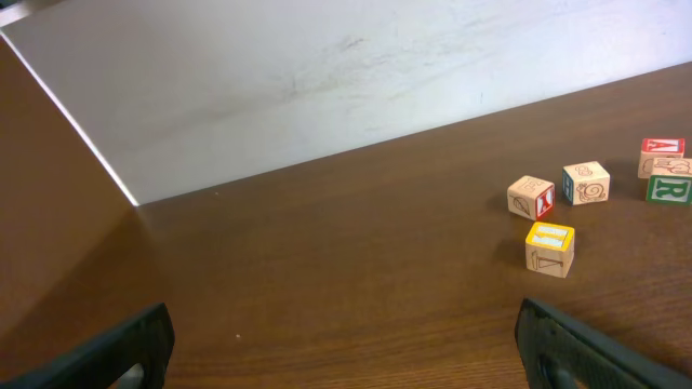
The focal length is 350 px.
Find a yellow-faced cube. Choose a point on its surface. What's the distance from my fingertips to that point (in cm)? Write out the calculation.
Where the fingertips would meet: pixel (343, 319), depth ~ 9.5 cm
Yellow-faced cube: pixel (551, 237), depth ~ 28.5 cm
Forward = object depth - fingertip depth = 28.5 - 9.5 = 19.0 cm
Right of the fingertips ~ 16.8 cm
Down from the fingertips ~ 0.1 cm
Total distance = sqrt(forward**2 + right**2 + down**2) = sqrt(19.0**2 + 16.8**2 + 0.1**2) = 25.4 cm
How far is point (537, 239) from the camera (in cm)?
28.7
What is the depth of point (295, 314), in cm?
33.7
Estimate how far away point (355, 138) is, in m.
0.632
